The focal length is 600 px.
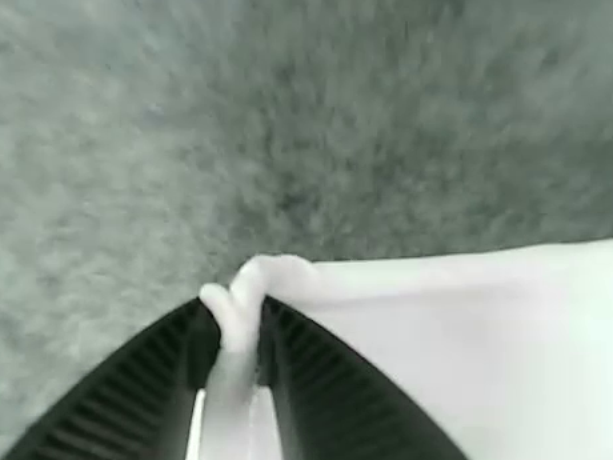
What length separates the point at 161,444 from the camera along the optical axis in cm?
8.9

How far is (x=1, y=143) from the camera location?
0.512 feet

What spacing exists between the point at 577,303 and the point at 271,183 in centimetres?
8.4

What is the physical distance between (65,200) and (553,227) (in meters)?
0.13

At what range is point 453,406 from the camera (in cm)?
16.0

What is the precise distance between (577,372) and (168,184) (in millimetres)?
118

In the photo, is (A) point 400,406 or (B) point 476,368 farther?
(B) point 476,368

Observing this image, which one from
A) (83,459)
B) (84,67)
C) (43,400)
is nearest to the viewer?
(83,459)

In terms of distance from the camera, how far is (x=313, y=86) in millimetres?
156

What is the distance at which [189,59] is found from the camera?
153mm

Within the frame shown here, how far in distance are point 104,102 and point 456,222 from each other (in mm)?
100

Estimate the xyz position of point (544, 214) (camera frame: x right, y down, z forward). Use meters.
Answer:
(0.064, -0.004, 0.168)

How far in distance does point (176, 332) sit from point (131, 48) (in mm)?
77

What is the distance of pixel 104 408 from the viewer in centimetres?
9.3

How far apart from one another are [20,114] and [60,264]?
0.04 meters

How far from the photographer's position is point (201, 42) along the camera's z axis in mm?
152

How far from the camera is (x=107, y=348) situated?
173mm

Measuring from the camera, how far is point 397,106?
159 mm

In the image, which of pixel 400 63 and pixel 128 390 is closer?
pixel 128 390

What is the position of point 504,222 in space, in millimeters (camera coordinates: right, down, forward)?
(54, -2, 168)

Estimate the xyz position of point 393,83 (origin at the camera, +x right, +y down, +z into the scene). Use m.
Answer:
(0.023, -0.038, 0.157)

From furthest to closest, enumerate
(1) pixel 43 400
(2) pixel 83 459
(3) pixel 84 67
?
(1) pixel 43 400
(3) pixel 84 67
(2) pixel 83 459

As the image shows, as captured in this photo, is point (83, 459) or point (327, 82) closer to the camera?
point (83, 459)
